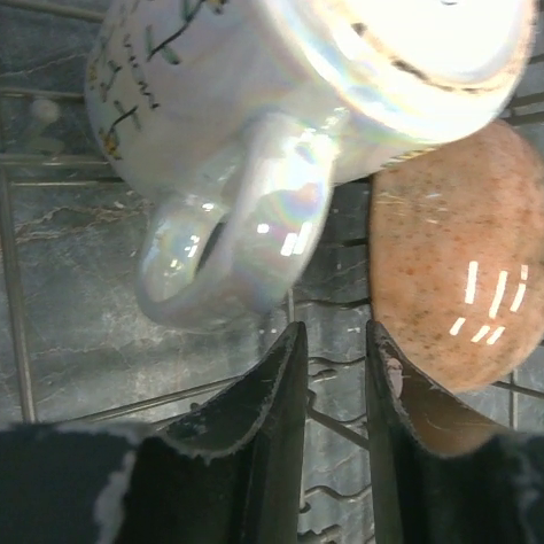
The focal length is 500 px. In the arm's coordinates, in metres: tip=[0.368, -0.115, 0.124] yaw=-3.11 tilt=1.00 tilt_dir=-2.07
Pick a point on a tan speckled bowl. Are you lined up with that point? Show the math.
Tan speckled bowl: pixel (471, 214)
Where the gripper would land if lowered straight down: (190, 297)
Error right in the picture ≈ 0.044 m
Error up in the picture ≈ 0.036 m
Picture right, in the arm's axes = (cos(yaw), sin(yaw)) = (cos(-3.11), sin(-3.11)) = (-1.000, -0.032)
Picture up, in the arm's axes = (-sin(yaw), cos(yaw)) = (0.032, -1.000)
Move = error right · picture right + error up · picture up = 0.044 · (-1.000, -0.032) + 0.036 · (0.032, -1.000) = (-0.043, -0.037) m
Goal = tip + move = (0.368, -0.115) + (-0.043, -0.037) = (0.325, -0.152) m
Distance to move = √((-0.043)² + (-0.037)²) = 0.057 m
Lined up (within 0.02 m)? 0.057 ≥ 0.02, so no
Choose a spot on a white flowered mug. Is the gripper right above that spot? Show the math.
White flowered mug: pixel (264, 93)
Where the gripper would land if lowered straight down: (190, 297)
Error right in the picture ≈ -0.039 m, after correcting for the viewing angle (in raw pixels, the point is right of the landing spot)
Error up in the picture ≈ 0.057 m
Picture right, in the arm's axes = (cos(yaw), sin(yaw)) = (cos(-3.11), sin(-3.11)) = (-1.000, -0.032)
Picture up, in the arm's axes = (-sin(yaw), cos(yaw)) = (0.032, -1.000)
Move = error right · picture right + error up · picture up = -0.039 · (-1.000, -0.032) + 0.057 · (0.032, -1.000) = (0.041, -0.056) m
Goal = tip + move = (0.368, -0.115) + (0.041, -0.056) = (0.409, -0.171) m
Distance to move = √(0.041² + (-0.056)²) = 0.069 m
Lined up (within 0.02 m)? 0.069 ≥ 0.02, so no
